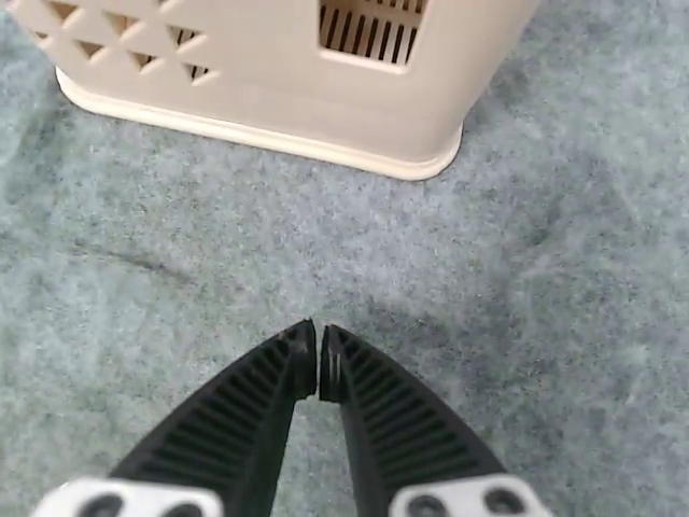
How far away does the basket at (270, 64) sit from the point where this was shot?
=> 12.7 centimeters
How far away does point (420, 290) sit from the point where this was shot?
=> 16.3 centimeters
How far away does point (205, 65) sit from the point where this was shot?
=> 13.4 centimeters
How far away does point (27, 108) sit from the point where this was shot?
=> 16.6 centimeters
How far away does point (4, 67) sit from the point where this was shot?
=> 16.9 centimeters
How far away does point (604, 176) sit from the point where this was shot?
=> 17.7 centimeters
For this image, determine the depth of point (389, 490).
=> 7.8 centimeters
